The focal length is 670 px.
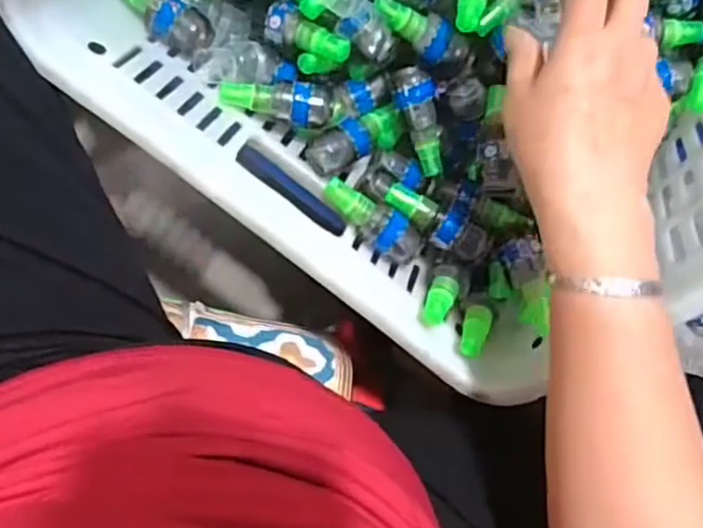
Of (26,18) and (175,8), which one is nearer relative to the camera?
(26,18)

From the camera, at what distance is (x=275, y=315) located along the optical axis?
783 mm

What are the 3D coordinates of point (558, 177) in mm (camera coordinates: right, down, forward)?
(103, -43, 337)

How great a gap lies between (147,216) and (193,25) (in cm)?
34.7

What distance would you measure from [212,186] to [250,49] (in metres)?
0.111

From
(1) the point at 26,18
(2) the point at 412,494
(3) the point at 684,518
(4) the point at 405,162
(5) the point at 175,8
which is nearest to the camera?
(3) the point at 684,518

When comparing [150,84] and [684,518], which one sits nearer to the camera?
[684,518]

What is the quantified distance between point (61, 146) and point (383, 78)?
223 millimetres

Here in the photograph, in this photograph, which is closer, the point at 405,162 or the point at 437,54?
the point at 437,54

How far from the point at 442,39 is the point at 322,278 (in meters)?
0.178

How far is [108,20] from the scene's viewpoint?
441mm

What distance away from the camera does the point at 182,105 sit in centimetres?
43.8

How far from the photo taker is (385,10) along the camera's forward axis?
444 mm

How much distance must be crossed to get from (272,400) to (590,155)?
0.669 ft

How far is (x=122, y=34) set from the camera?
0.444 metres

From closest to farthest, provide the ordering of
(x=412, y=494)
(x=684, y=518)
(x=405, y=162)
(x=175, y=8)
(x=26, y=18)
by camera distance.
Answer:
(x=684, y=518), (x=412, y=494), (x=26, y=18), (x=175, y=8), (x=405, y=162)

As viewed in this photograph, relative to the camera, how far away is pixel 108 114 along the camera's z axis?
1.317 ft

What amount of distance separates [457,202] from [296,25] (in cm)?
16.2

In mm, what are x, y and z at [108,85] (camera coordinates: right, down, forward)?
(-150, -110, 411)

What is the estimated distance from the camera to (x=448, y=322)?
471 mm

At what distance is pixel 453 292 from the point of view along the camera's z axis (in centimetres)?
45.6

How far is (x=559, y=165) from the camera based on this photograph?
337 millimetres

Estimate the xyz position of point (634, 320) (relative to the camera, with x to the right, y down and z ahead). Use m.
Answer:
(0.137, 0.027, 0.328)
